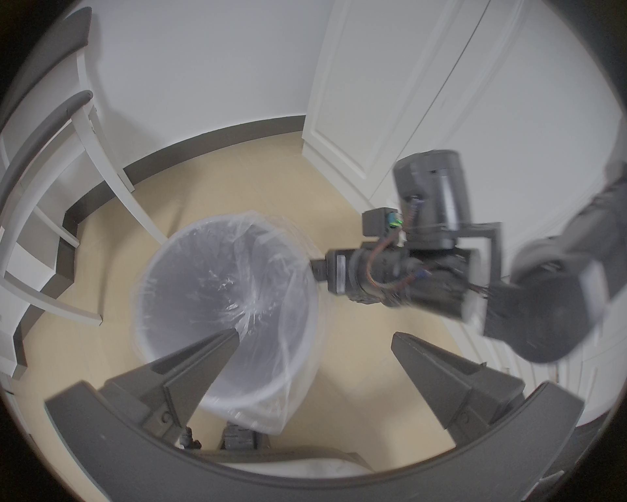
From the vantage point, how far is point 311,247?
50.4 cm

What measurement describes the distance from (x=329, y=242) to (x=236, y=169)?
46.4 cm

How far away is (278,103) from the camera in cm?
60.7

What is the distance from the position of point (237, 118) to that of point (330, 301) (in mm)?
798

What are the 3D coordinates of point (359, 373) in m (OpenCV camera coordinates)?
(0.119, 0.321, 0.372)

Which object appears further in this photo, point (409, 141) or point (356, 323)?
point (356, 323)

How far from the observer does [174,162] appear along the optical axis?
1.723ft

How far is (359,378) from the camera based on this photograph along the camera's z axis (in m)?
0.366

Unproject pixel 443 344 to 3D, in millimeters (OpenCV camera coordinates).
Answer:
(458, 331, 454)

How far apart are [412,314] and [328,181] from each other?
0.584 metres

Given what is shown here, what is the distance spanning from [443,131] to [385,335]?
53.3cm

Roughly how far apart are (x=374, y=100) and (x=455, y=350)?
85.5 centimetres

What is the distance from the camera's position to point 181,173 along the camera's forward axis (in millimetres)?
527

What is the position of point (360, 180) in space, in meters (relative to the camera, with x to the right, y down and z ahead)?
(0.153, -0.229, 0.511)

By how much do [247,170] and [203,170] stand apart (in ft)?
0.587

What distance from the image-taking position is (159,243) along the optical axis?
393 mm

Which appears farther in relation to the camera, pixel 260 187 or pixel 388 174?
pixel 260 187

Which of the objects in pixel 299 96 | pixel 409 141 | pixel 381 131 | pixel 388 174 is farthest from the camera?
pixel 299 96

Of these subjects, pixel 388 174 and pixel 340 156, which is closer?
pixel 388 174

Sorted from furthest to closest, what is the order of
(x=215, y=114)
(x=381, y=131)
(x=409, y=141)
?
(x=215, y=114) → (x=381, y=131) → (x=409, y=141)

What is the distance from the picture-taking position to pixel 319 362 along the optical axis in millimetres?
369

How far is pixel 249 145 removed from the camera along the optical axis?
26.50 inches

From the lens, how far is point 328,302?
442mm
